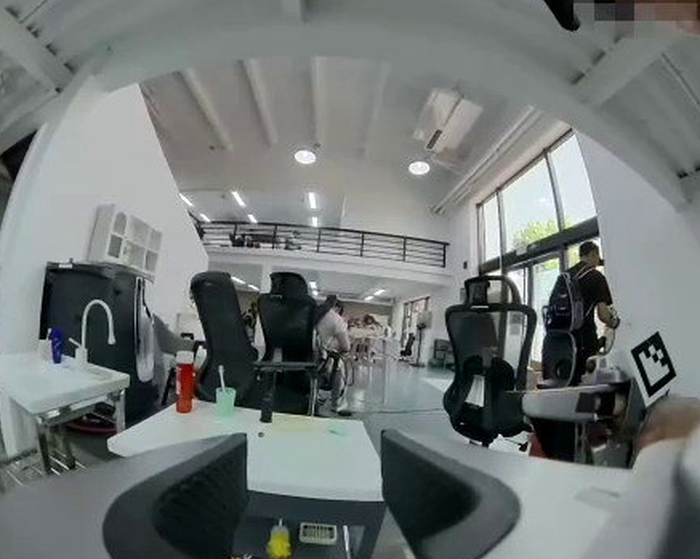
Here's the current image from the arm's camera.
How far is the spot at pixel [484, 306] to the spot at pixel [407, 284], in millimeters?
The spot at pixel [484, 306] and the spot at pixel [407, 284] sit about 6218 millimeters from each other.

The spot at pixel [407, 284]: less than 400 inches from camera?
yep

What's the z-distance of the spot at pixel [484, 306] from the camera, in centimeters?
Relative to the camera, the spot at pixel [484, 306] sits at a depth of 118 centimeters.

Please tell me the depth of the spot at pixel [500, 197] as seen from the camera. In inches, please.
In camera coordinates, the spot at pixel [500, 197] has a depth of 221 inches.

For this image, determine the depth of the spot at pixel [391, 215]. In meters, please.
The spot at pixel [391, 215] sits 7.28 meters from the camera.

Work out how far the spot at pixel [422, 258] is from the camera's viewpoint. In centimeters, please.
The spot at pixel [422, 258] is at a depth of 730 centimeters.

